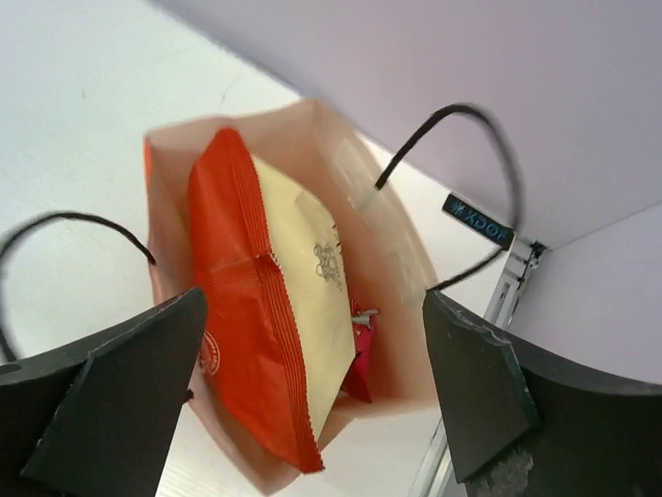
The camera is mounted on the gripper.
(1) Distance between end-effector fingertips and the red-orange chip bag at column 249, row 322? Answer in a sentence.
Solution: The gap from the gripper tips to the red-orange chip bag at column 249, row 322 is around 67 millimetres.
